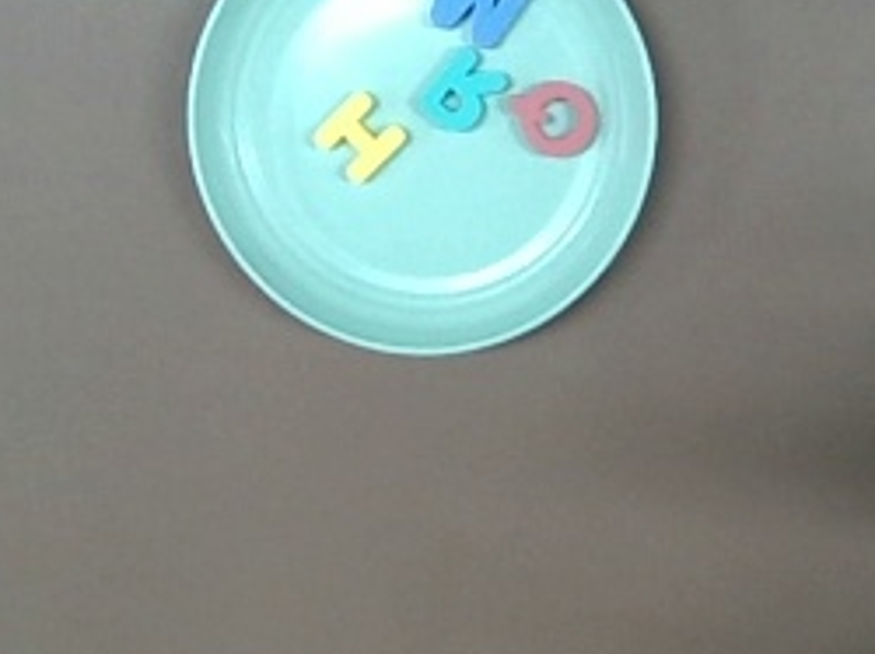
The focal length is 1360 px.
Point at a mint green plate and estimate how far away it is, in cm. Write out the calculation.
Position in the image: (491, 208)
Edge pixels: (190, 118), (656, 118)
Span in pixels = 656 - 190 = 466 px
True span ~ 19.9 cm
Depth = focal length * true span / span in pixels = 1360 * 19.9 / 466 = 58.1 cm
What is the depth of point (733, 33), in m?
0.584
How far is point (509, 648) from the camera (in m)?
0.650
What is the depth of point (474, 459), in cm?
63.1
